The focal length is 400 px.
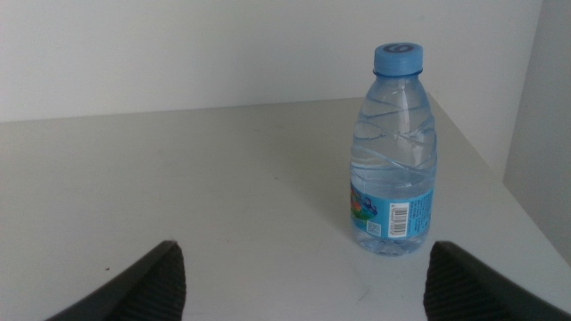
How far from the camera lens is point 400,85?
275 millimetres

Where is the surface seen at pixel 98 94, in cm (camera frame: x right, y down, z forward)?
(-28.8, -10.2, 62.7)

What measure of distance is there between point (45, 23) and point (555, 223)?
0.765 metres

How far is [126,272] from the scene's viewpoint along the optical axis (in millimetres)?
95

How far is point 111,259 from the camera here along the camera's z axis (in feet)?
1.179

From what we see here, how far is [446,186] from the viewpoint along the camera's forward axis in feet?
1.391

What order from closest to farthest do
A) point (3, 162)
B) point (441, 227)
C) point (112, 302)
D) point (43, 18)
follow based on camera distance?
point (112, 302) → point (441, 227) → point (3, 162) → point (43, 18)

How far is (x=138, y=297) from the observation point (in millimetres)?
86

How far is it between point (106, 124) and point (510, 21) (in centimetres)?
60.5

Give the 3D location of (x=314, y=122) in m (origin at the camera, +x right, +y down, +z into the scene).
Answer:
(0.042, -0.054, 0.576)

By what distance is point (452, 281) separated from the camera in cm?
10.1

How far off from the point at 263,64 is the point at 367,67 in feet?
0.510

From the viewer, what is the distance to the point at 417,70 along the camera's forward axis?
0.268 meters

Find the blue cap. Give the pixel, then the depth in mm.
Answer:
(398, 58), 264 mm

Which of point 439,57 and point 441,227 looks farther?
point 439,57

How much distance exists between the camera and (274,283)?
12.84 inches

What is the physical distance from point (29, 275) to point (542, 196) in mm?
642

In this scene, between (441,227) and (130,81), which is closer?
(441,227)
